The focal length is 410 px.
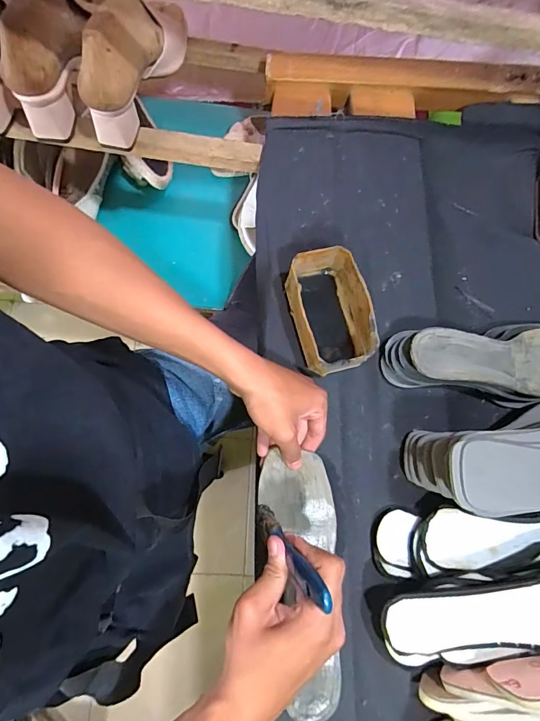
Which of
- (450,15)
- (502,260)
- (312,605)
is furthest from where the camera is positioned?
(502,260)

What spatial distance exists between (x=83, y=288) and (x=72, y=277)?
1.1 cm

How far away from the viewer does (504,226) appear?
0.53 meters

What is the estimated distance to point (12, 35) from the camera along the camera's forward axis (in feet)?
1.41

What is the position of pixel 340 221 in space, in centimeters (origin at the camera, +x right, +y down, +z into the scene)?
(8.9, -17.7, 52.1)

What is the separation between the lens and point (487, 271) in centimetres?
53.5

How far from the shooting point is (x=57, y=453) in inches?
11.28

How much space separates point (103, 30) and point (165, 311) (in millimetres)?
331

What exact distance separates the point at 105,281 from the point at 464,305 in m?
0.43

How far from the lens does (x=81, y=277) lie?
310mm

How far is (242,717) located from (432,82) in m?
0.72

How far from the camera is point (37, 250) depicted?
29.2 cm

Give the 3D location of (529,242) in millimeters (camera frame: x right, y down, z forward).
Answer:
(334, -152, 527)

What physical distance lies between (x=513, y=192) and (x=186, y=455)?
53.1 cm

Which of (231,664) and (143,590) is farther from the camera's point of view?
(143,590)

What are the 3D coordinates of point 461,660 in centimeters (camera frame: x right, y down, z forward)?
(18.4, 28.8, 39.3)

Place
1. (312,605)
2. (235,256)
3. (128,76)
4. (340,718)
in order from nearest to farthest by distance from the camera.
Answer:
(312,605) < (340,718) < (128,76) < (235,256)

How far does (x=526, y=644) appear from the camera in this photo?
1.262 ft

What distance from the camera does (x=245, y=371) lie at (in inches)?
14.87

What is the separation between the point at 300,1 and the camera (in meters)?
0.36

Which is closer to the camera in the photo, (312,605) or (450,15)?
(312,605)

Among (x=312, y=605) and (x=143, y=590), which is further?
(x=143, y=590)

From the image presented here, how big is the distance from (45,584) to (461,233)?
571 millimetres
